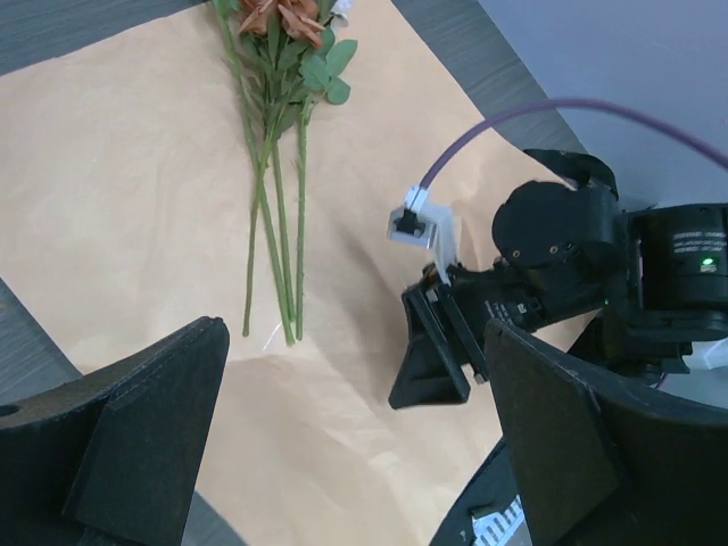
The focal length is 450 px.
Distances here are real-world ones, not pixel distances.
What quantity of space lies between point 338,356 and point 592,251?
25.4cm

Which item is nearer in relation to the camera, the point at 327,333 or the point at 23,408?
the point at 23,408

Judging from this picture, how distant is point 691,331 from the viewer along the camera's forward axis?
264mm

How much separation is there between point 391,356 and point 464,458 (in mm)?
127

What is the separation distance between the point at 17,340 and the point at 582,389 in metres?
0.41

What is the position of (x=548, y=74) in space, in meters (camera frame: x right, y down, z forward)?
(0.274, -0.300, 0.662)

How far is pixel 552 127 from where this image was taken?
2.099 feet

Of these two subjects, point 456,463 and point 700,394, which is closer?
point 456,463

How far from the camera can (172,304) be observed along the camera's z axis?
1.284 ft

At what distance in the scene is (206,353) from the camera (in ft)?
0.43

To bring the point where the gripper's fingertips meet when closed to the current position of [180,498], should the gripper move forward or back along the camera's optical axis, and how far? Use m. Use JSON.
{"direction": "back", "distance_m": 0.037}

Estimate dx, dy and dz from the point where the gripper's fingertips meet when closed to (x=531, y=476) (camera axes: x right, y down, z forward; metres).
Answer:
(0.045, 0.032, -0.038)

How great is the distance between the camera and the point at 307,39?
42.5cm

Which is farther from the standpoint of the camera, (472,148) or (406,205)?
(472,148)

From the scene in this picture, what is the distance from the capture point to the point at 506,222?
10.91 inches

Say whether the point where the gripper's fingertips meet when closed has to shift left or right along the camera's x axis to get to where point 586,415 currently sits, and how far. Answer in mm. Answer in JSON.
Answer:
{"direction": "right", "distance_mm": 46}

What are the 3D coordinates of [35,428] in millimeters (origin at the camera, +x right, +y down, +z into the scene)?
(-47, 22, 63)

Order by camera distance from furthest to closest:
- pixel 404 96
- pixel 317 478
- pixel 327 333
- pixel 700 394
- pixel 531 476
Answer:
1. pixel 700 394
2. pixel 404 96
3. pixel 327 333
4. pixel 317 478
5. pixel 531 476

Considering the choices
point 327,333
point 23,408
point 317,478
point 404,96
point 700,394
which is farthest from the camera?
point 700,394

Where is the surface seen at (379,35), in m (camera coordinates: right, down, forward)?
(0.018, -0.304, 0.564)

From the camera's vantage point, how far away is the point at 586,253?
0.26 meters

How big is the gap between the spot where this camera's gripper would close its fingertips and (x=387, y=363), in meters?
0.31

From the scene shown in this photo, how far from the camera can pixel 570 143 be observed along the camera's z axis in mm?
645

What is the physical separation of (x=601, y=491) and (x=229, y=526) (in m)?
0.36

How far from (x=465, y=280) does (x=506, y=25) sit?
0.51m

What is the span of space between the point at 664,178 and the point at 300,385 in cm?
59.9

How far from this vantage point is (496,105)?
61.1 cm
